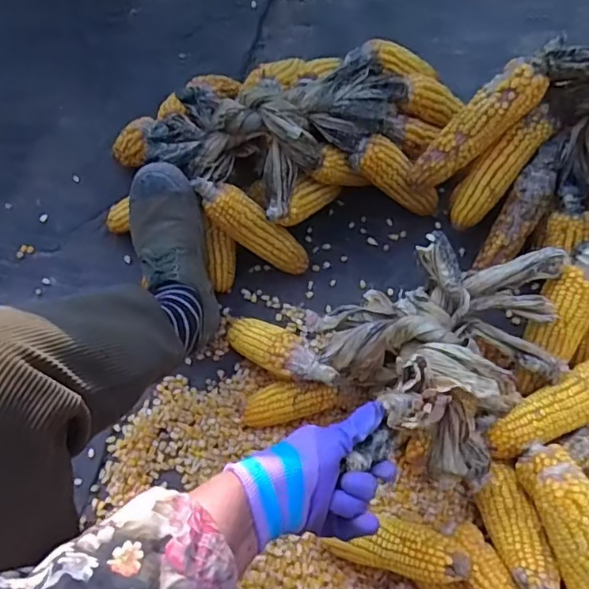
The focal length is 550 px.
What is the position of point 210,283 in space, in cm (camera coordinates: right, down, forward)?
(-12.2, -1.5, 79.5)

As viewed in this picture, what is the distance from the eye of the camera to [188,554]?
34.5 cm

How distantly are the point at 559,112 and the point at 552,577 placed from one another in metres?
0.538

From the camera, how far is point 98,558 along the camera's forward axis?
1.063ft

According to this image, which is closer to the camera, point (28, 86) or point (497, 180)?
point (497, 180)

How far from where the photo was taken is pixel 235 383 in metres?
0.778

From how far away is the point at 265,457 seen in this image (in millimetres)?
426

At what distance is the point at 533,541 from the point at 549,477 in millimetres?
78

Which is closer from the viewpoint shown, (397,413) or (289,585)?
(397,413)

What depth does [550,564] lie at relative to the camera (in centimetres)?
53.6

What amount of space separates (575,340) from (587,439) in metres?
0.114

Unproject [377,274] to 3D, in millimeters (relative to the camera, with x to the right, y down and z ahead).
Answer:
(126, -31, 835)

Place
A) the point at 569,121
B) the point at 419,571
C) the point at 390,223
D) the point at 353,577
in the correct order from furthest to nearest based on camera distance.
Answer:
the point at 390,223
the point at 569,121
the point at 353,577
the point at 419,571

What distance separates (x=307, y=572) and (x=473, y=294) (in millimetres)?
375

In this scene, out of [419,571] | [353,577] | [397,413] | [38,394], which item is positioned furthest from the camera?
[353,577]

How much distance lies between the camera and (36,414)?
0.345 meters

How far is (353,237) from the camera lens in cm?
86.3

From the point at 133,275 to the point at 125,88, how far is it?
388 mm

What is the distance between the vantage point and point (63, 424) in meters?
0.364

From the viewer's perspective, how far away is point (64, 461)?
0.374 meters

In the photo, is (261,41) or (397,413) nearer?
(397,413)

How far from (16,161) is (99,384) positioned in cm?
67.4

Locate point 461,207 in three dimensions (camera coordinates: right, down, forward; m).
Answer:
(0.230, -0.120, 0.757)
